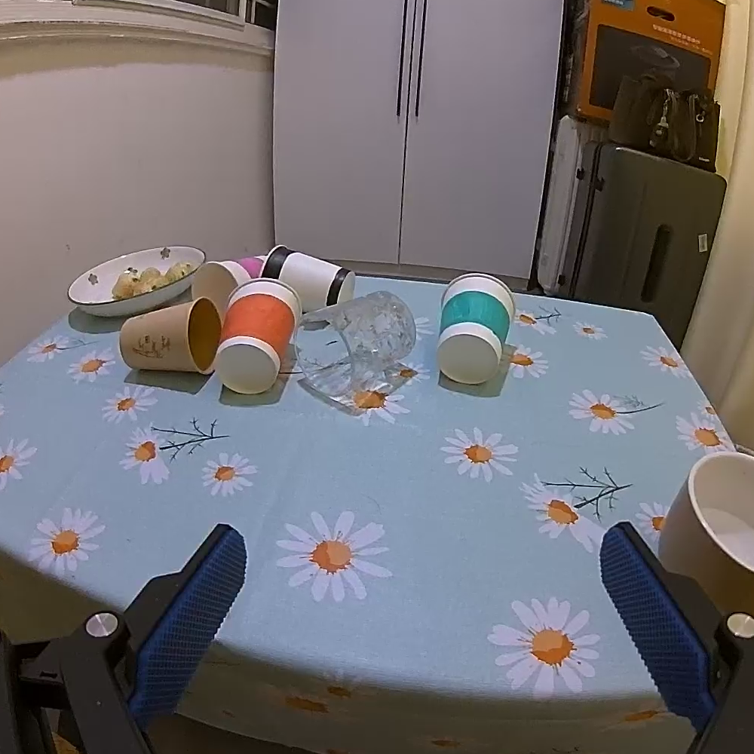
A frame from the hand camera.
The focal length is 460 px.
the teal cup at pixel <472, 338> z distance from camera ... 383 millimeters.
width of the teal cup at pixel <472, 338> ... 62 millimeters.
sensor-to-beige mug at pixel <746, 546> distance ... 241 millimeters.
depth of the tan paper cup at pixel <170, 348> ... 364 millimeters.
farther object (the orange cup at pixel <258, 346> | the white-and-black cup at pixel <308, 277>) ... The white-and-black cup.
